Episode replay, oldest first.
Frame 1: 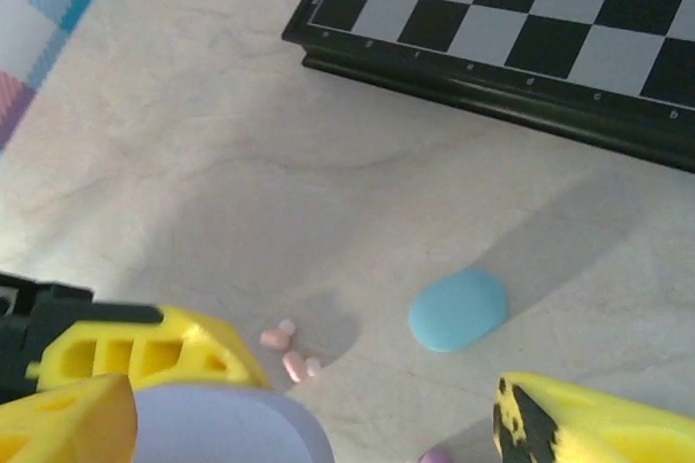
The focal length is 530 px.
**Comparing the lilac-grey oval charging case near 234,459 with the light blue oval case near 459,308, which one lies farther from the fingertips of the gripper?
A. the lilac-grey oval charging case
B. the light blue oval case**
B

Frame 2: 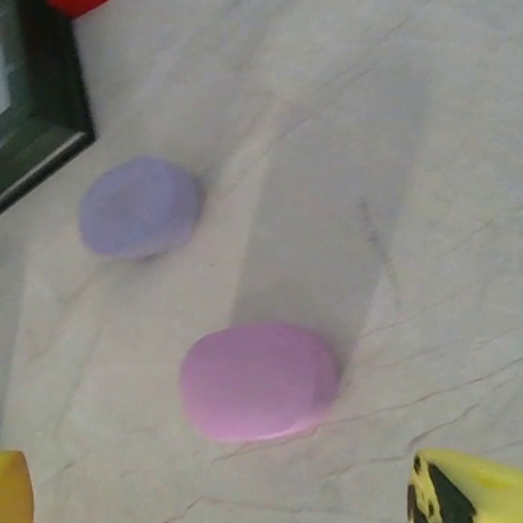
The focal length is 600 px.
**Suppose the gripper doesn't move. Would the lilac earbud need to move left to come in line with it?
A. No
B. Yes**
A

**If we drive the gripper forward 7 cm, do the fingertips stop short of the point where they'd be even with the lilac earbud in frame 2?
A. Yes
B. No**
A

